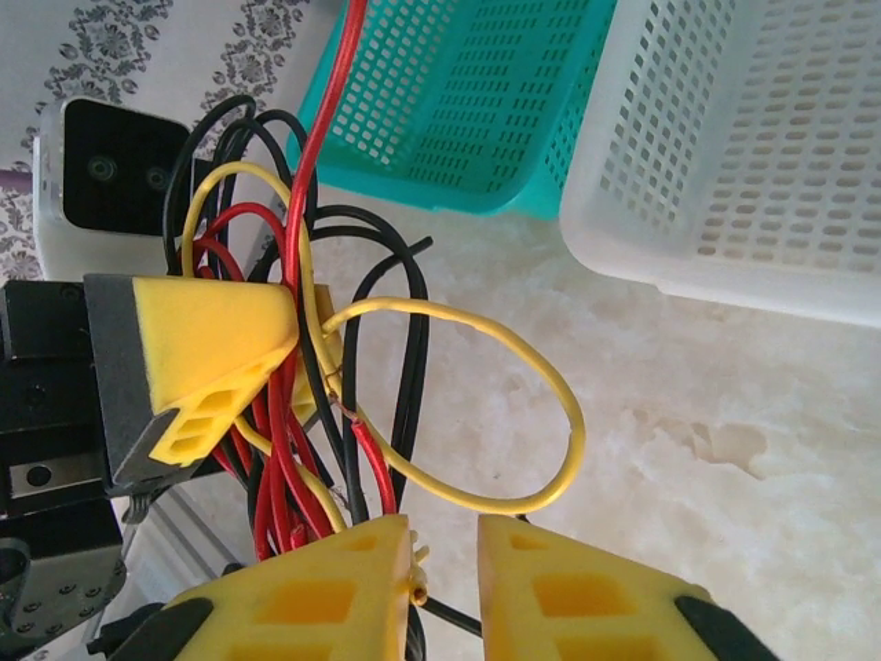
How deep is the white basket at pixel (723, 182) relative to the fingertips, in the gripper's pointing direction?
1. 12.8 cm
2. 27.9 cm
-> 2
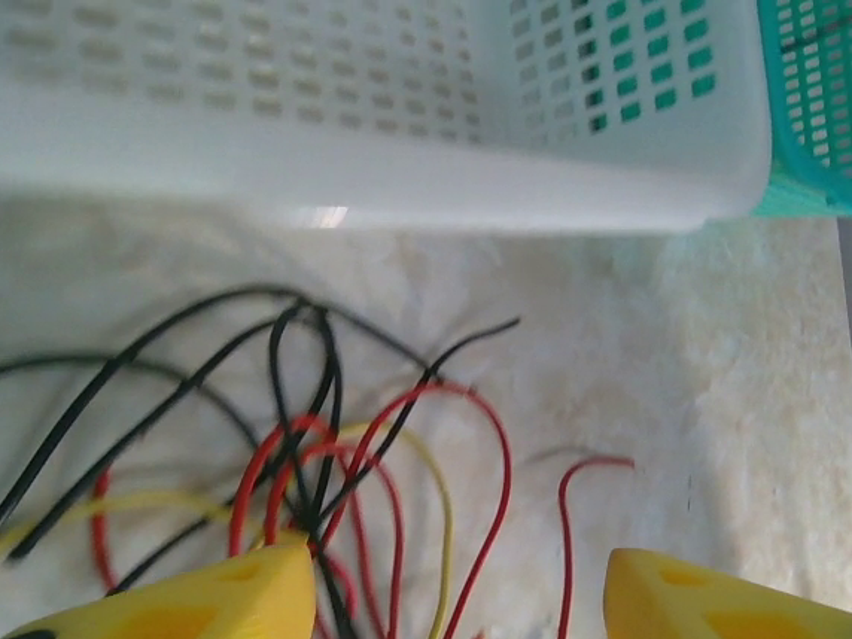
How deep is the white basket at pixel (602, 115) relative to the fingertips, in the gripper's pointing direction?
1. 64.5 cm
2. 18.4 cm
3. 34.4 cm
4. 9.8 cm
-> 2
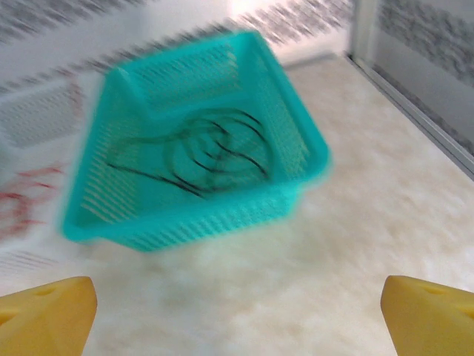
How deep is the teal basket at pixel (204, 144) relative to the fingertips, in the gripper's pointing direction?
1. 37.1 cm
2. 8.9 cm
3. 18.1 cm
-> 1
